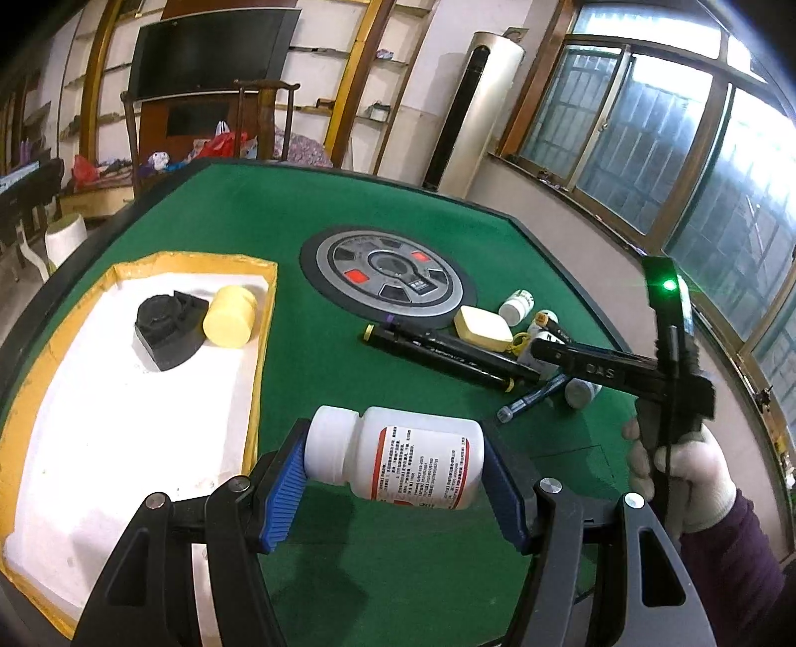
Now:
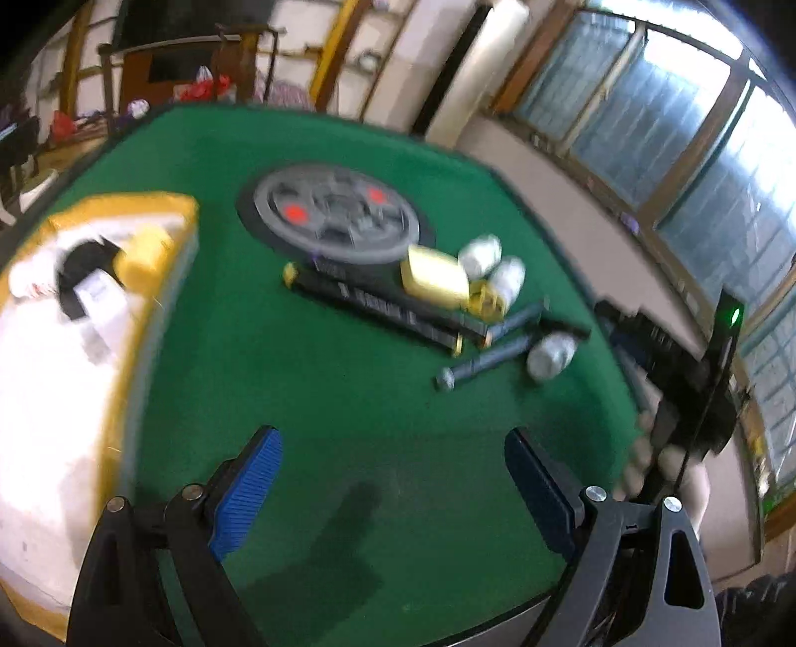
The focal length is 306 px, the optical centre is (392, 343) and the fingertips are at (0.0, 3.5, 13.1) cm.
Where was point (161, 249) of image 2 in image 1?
[249, 307]
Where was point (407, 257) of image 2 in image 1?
[459, 311]
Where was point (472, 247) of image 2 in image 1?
[509, 298]
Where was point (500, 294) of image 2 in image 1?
[538, 336]
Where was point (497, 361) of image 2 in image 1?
[543, 394]
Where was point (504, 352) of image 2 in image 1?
[548, 386]
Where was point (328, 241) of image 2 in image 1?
[389, 300]
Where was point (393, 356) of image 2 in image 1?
[459, 397]
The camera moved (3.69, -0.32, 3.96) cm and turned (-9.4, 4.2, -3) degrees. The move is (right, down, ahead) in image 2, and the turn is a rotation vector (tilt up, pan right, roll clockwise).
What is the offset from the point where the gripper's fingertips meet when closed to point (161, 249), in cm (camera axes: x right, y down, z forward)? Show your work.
Same point in image 1: (249, 307)
Lens distortion: too large to triangulate
Depth ≈ 15.2 cm
Right of the camera ≈ -15.2 cm
Down from the camera ≈ -6.2 cm
Offset = (right, down, depth) - fingertips = (-15.2, -6.2, 15.2) - (0.0, 3.5, 13.1) = (-15.2, -9.7, 2.1) cm
Would the fingertips close on that exact spot? no
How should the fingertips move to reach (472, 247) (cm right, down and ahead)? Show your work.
Same point in image 1: (509, 298)
Lens distortion: too large to triangulate
Depth ≈ 31.0 cm
Right of the camera ≈ 8.6 cm
Down from the camera ≈ -10.3 cm
Offset = (right, down, depth) - fingertips = (8.6, -10.3, 31.0) - (0.0, 3.5, 13.1) = (8.6, -13.8, 17.9) cm
Would the fingertips close on that exact spot? no
